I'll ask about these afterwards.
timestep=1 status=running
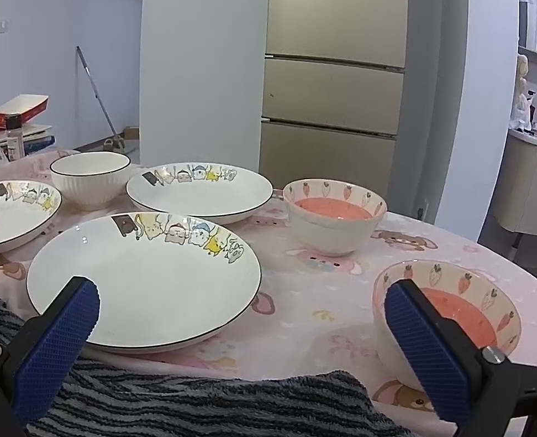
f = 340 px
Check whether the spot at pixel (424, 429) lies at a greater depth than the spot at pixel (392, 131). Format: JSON {"value": false}
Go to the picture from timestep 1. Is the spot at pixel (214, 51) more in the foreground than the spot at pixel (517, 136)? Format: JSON {"value": false}
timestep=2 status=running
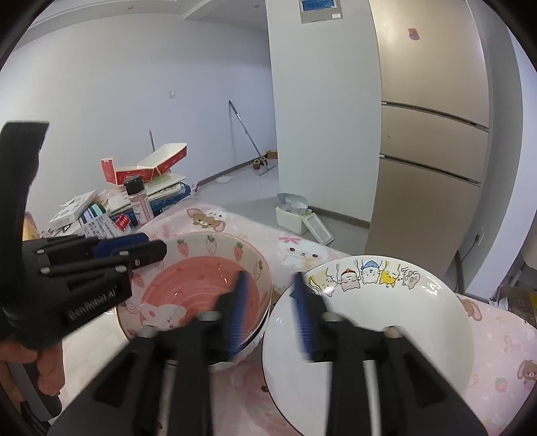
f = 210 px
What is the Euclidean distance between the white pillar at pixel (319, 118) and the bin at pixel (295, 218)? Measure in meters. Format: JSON {"value_m": 0.787}
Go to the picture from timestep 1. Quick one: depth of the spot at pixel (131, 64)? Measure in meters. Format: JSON {"value_m": 3.323}
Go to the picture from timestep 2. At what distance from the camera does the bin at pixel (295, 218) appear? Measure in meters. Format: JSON {"value_m": 1.503}
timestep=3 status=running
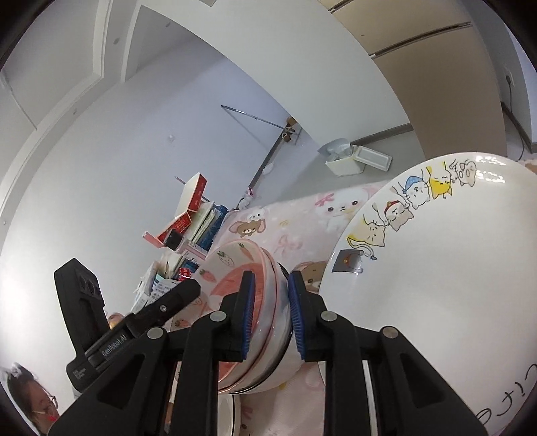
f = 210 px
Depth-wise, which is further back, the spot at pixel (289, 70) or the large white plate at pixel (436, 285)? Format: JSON {"value": "spot at pixel (289, 70)"}
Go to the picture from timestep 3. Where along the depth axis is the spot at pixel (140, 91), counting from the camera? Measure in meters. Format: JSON {"value_m": 1.841}
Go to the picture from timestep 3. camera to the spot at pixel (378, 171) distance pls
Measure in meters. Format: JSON {"value_m": 1.206}
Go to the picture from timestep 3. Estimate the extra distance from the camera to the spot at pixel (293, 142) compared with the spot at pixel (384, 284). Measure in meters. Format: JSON {"value_m": 2.540}
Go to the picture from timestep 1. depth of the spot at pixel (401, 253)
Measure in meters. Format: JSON {"value_m": 0.402}
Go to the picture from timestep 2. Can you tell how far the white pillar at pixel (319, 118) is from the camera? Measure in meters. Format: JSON {"value_m": 1.364}
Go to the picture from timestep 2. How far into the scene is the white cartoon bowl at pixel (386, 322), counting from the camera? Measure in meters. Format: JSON {"value_m": 0.168}
